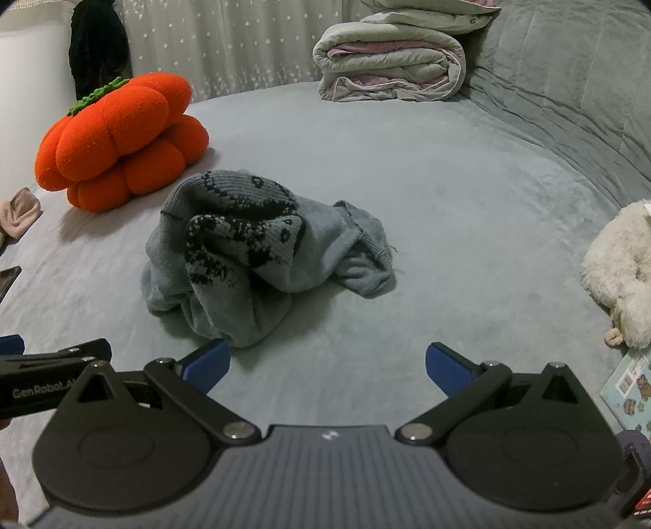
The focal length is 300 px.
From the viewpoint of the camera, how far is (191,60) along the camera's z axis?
1.735 m

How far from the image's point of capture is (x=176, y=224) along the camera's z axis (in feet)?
0.698

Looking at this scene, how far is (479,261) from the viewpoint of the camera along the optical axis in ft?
0.974

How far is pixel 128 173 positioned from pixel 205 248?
1.378ft

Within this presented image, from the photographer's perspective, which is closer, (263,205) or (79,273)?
(263,205)

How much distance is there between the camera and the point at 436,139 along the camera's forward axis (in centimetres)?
55.6

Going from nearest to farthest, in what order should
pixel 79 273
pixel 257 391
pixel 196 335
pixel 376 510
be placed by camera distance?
pixel 376 510 < pixel 257 391 < pixel 196 335 < pixel 79 273

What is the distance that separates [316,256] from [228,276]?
8.6 cm

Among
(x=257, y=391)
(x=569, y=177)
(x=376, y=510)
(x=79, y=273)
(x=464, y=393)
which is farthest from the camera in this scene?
(x=569, y=177)

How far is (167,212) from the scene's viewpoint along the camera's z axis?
208 millimetres

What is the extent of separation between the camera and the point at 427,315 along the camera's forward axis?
256 mm

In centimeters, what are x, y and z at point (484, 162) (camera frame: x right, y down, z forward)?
(28.0, -18.9, 46.3)

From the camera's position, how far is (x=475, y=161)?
469 millimetres

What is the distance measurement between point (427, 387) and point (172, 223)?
232mm

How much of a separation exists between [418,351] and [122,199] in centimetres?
56.7

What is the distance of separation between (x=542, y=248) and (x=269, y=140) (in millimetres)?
572

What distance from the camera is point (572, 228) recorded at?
1.035 ft

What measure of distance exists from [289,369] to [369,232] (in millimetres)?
148

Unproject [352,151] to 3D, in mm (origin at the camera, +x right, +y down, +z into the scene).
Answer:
(46, -219, 536)

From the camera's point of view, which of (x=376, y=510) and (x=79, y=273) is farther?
(x=79, y=273)

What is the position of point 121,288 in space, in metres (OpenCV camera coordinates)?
(-0.258, 0.025, 0.315)

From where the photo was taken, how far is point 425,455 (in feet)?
0.154

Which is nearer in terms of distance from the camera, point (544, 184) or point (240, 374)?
point (240, 374)
